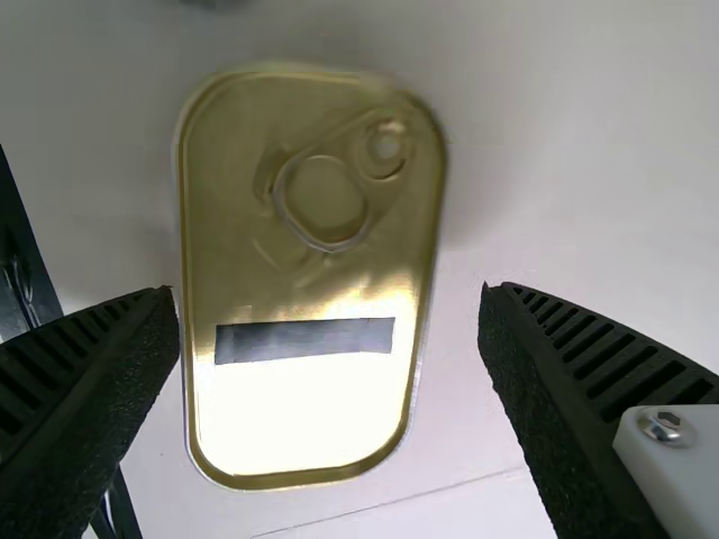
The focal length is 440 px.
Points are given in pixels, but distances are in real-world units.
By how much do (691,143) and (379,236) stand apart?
132 millimetres

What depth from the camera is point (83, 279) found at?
0.133 m

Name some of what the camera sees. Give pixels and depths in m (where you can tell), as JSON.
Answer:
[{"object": "pull ring", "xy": [326, 202]}, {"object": "gold tin", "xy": [309, 270], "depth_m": 0.129}]

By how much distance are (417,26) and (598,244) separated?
0.362 feet

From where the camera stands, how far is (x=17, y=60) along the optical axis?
110 mm

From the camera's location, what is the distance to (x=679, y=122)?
0.165 metres

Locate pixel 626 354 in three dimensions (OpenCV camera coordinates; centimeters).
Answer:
(4.9, 1.6, 8.1)

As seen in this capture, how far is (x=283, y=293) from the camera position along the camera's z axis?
12.9 cm

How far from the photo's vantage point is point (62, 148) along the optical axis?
0.119m

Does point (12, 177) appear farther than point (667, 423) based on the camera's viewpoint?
Yes

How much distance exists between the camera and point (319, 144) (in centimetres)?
12.7

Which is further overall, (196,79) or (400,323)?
(400,323)

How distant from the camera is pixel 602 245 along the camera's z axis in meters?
0.177

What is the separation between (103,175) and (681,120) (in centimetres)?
20.0

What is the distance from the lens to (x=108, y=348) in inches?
3.40

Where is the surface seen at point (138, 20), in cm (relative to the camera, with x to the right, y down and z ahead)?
(-5.7, -6.4, 11.3)

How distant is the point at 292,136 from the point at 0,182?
8.0 cm
